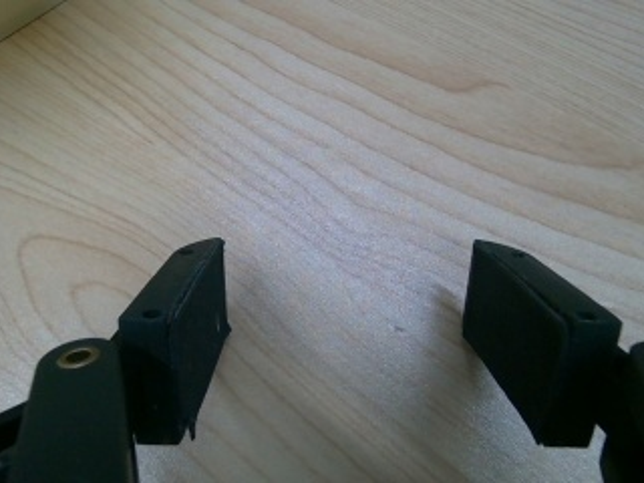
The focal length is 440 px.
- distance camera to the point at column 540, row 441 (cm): 7.0
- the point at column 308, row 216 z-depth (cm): 12.1
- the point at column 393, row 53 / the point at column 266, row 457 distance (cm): 13.0
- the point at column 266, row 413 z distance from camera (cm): 9.8
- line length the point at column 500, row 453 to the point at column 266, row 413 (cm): 5.2
